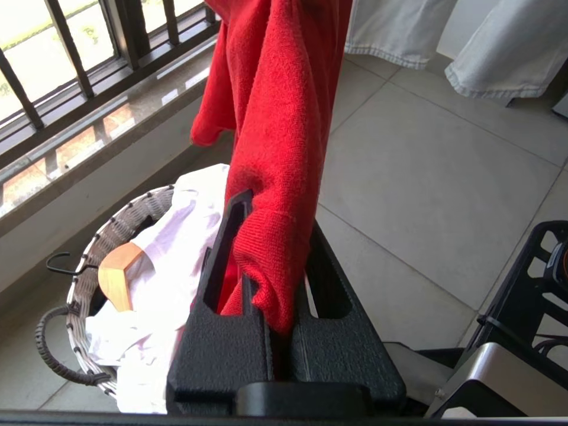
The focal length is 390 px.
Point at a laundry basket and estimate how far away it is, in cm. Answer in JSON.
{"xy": [142, 212], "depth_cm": 71.3}
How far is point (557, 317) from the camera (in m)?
0.452
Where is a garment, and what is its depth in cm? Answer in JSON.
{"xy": [134, 336], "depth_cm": 58.6}
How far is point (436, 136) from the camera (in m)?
1.230
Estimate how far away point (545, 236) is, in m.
0.503
